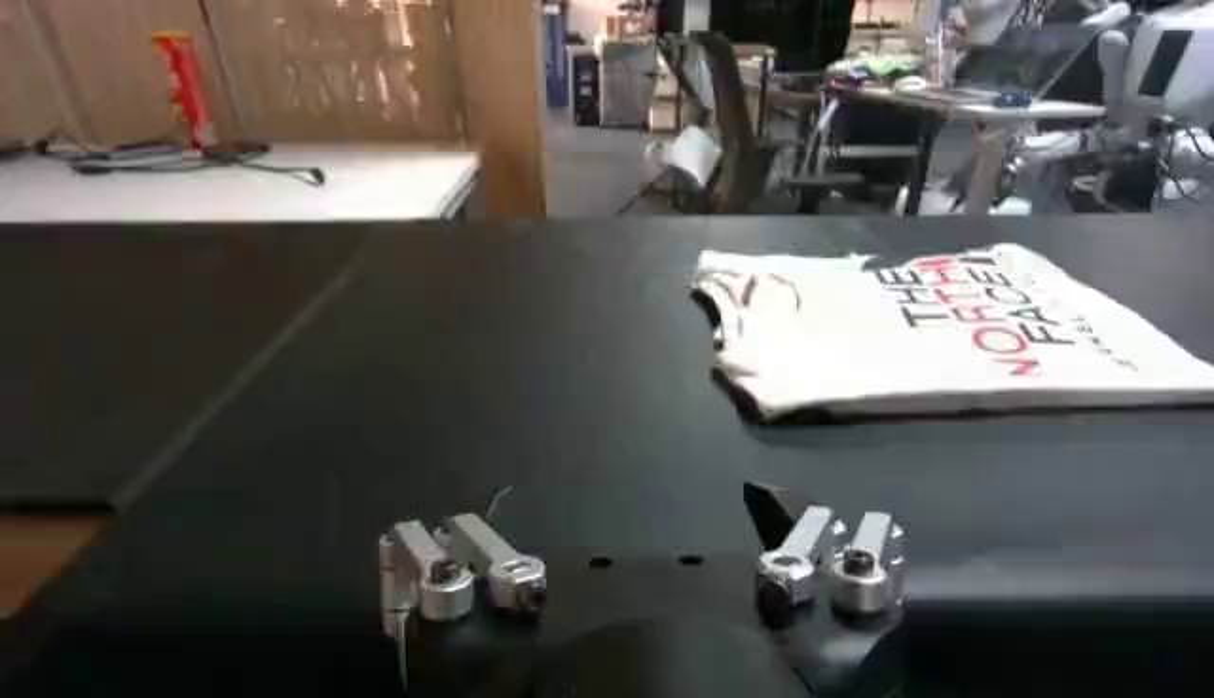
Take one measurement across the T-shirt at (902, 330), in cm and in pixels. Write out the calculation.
Physical size ≈ 31.7 cm
Opposite edges: (716, 334), (1151, 325)
Size in the image = √((1151 − 716)² + (334 − 325)²) = 435 px
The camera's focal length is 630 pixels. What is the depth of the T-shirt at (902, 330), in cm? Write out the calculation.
Distance from the camera = focal length × physical size / size in the image = 630 × 31.7 / 435 = 45.9 cm
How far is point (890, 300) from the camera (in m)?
0.483
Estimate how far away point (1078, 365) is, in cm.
41.1
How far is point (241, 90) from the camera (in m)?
1.423
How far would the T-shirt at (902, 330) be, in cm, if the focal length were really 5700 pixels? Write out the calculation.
Distance from the camera = focal length × physical size / size in the image = 5700 × 31.7 / 435 = 415.4 cm
